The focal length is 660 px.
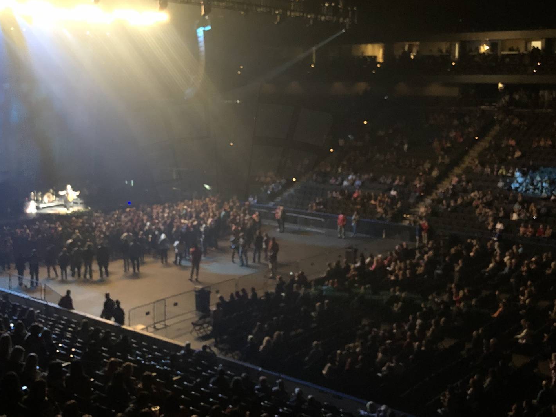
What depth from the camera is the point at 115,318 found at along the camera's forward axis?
14.0 meters

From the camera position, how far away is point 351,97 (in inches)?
1310

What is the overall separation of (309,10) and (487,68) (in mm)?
10569

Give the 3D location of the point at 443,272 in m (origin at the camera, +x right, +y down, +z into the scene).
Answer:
(4.10, 1.57, 16.94)

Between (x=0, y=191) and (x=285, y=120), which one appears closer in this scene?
(x=0, y=191)

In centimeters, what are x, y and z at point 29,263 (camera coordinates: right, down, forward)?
(-704, 156, 1839)

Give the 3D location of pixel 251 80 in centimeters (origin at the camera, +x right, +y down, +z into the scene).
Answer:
(-139, -675, 3428)

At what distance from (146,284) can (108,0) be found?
9.96 m

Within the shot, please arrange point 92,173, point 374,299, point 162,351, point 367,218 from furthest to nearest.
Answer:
point 92,173, point 367,218, point 374,299, point 162,351

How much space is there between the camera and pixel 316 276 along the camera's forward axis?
19.9 meters

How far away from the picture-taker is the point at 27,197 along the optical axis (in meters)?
28.6

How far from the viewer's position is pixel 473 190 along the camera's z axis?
2469 cm

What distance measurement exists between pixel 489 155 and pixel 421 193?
328 cm

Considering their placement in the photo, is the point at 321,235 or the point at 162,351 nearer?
the point at 162,351

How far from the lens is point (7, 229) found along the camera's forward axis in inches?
939

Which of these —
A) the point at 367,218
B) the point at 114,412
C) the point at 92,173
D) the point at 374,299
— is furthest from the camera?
the point at 92,173

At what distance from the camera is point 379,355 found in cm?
1198

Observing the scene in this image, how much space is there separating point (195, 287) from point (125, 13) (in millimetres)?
12272

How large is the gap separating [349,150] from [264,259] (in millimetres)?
10704

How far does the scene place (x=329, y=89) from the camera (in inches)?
1314

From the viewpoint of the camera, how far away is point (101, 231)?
21352mm

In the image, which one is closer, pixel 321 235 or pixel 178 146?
pixel 321 235

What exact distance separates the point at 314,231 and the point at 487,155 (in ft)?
24.6
